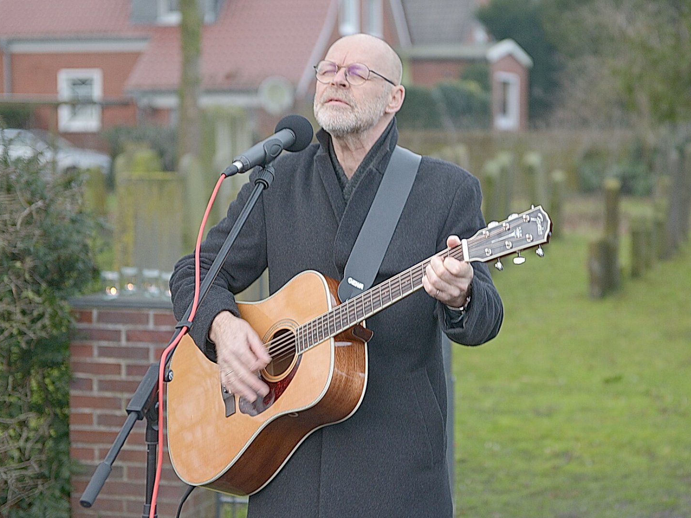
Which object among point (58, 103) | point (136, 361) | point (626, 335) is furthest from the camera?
point (58, 103)

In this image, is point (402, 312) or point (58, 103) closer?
point (402, 312)

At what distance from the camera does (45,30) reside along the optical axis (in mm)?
32333

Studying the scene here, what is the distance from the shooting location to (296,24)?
30240mm

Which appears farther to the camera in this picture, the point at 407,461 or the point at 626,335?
the point at 626,335

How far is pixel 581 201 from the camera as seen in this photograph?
826 inches

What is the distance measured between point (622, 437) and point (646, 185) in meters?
16.0

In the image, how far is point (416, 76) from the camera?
1480 inches

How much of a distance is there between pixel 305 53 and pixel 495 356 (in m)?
21.2

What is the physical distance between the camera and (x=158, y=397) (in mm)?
2996

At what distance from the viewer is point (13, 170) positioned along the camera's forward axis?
4415 mm

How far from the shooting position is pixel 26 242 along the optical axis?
4302mm

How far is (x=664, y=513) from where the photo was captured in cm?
554

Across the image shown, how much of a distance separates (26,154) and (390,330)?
8.44ft

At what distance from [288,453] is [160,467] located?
47 centimetres

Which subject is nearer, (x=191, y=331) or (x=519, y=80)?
(x=191, y=331)

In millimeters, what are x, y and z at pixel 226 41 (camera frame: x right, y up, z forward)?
(-3538, 6457, 30676)

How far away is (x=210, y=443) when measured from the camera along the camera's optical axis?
328 cm

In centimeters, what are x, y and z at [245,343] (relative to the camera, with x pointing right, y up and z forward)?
(-30, -25, 307)

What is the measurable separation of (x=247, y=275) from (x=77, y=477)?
1.77 metres

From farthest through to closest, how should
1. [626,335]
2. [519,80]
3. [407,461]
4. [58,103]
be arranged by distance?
1. [519,80]
2. [58,103]
3. [626,335]
4. [407,461]

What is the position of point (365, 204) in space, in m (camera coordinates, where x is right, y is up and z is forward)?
(0.06, 0.17, 3.19)

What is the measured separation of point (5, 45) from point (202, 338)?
31.8m
